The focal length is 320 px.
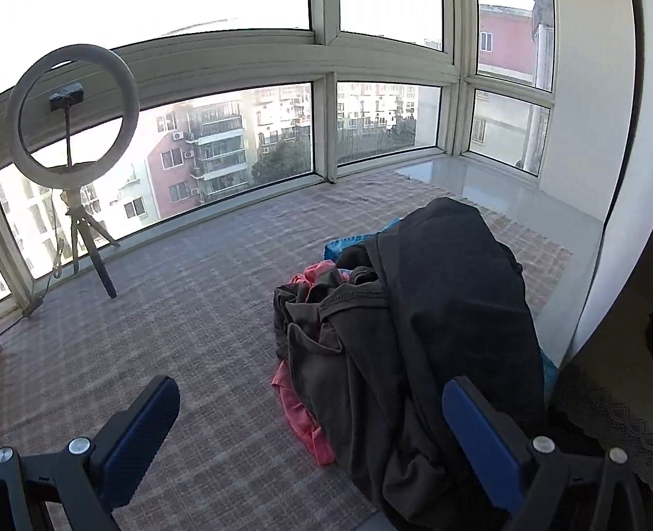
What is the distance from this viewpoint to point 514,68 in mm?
982

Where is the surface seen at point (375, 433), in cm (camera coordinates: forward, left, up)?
(22.5, -4.1, -13.2)

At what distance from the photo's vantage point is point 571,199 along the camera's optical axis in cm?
95.7

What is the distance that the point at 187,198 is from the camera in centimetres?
72.9

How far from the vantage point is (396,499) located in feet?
0.618

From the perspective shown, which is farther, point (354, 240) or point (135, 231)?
point (135, 231)

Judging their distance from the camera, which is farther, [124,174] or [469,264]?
[124,174]

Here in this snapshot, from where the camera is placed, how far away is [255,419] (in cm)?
32.8

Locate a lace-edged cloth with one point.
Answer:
(634,420)

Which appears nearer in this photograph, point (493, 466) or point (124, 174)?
point (493, 466)

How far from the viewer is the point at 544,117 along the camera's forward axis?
3.208 ft

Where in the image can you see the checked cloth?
[185,353]

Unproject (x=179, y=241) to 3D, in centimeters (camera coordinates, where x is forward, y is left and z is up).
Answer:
(67.0, 33.4, 6.0)

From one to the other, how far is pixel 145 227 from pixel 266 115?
424 millimetres

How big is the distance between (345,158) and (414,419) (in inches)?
36.53

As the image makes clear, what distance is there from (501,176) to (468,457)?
1.325 metres

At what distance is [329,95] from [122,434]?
90.2cm

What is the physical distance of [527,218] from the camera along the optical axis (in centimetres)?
81.3

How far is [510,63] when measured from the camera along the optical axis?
986 mm
